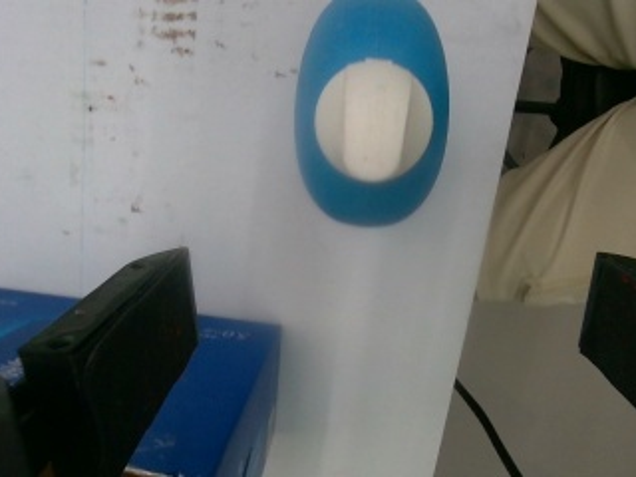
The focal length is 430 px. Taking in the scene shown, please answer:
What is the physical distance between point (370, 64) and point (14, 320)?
0.969ft

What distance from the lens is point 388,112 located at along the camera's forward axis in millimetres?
112

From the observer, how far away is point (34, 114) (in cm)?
31.8

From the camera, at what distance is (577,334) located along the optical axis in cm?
95.7

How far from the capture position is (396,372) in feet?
1.09

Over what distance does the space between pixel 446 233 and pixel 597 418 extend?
1006mm

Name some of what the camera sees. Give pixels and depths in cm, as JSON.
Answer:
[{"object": "bottle", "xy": [372, 110], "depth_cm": 11.2}]

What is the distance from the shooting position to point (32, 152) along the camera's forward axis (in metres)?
0.32

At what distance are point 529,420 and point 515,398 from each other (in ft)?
0.24

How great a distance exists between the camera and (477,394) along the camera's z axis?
39.21 inches

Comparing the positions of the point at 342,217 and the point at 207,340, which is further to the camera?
the point at 207,340

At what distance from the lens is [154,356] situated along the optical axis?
81mm

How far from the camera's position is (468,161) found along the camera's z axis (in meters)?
0.30

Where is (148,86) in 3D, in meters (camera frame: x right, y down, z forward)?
(-0.118, -0.107, 0.307)

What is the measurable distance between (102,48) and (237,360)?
0.23 meters

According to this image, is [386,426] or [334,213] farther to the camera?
[386,426]

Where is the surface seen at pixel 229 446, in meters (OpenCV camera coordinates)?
(-0.042, 0.100, 0.209)

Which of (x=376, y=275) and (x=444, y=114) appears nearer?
(x=444, y=114)
